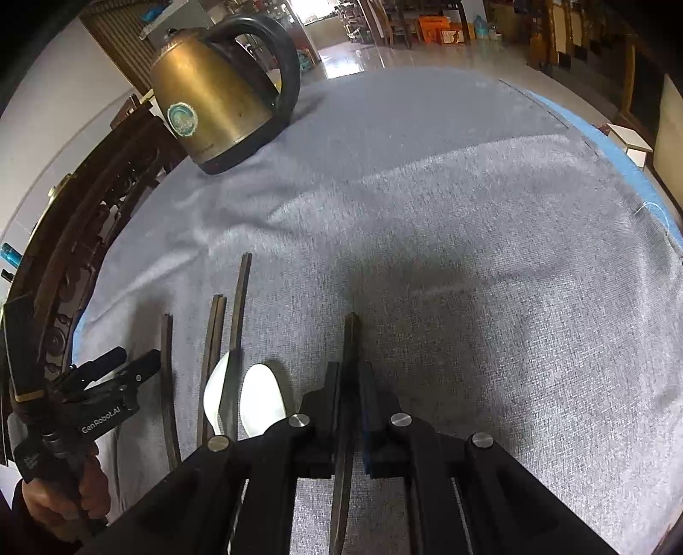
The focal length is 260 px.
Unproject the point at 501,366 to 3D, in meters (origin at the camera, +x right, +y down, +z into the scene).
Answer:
(0.073, 0.031, 0.105)

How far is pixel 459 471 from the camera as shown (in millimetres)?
63

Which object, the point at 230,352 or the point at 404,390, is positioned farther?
the point at 230,352

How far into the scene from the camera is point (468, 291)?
4.95 inches

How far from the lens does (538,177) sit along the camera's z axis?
137mm

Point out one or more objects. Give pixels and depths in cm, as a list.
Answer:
- spoons (260, 397): 12.7 cm
- dark chopstick (351, 337): 13.6 cm

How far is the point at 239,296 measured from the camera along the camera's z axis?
17.6 centimetres

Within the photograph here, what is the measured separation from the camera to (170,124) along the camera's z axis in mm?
222

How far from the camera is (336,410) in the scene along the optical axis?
0.086m

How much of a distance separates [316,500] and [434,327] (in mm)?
108

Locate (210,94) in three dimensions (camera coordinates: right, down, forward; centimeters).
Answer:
(-15.5, -23.8, 20.0)

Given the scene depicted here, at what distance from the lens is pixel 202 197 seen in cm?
27.6

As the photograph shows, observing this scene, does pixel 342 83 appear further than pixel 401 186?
Yes

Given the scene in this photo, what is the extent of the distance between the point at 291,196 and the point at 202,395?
171 millimetres

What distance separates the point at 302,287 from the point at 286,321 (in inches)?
0.91

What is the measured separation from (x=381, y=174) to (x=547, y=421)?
19.2 cm

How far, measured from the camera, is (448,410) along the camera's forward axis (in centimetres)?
10.6
